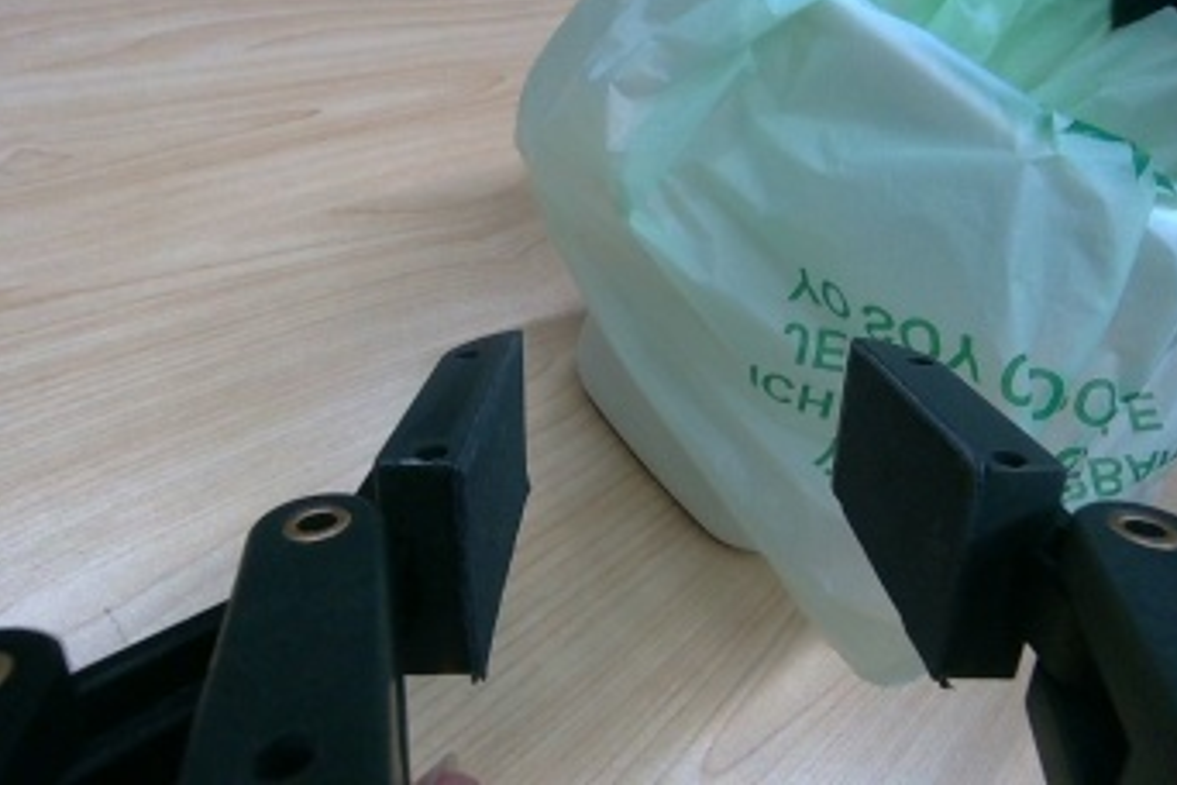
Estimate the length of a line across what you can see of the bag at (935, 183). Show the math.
Physical span: about 18.4 cm
Edges: (620, 432), (1147, 17)
Span in pixels = sqrt((1147 - 620)^2 + (432 - 17)^2) = 671 px
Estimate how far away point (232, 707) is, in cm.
5.0
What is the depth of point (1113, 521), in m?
0.07
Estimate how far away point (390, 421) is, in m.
0.23
